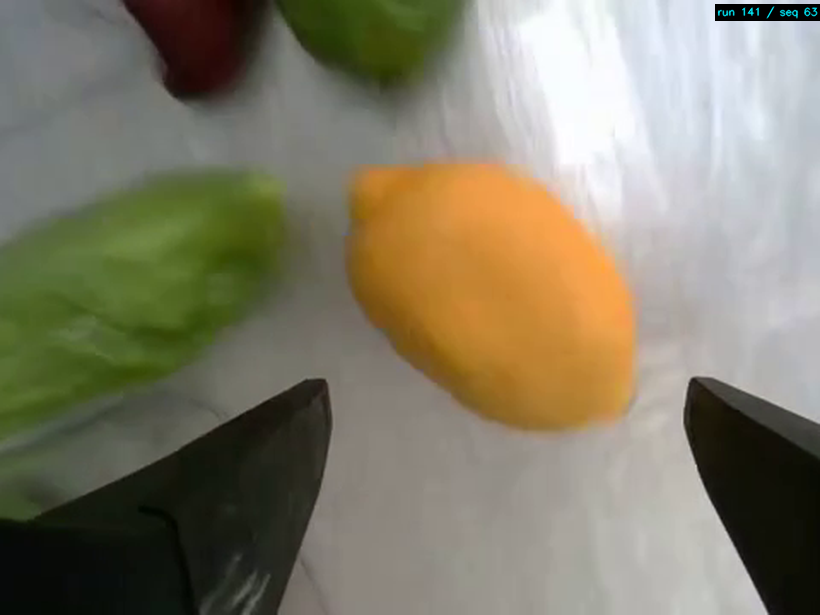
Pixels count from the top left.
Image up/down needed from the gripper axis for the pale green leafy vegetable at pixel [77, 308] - Up
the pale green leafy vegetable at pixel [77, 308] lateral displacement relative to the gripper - Left: 3.8 in
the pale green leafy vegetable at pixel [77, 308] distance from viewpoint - 4.9 in
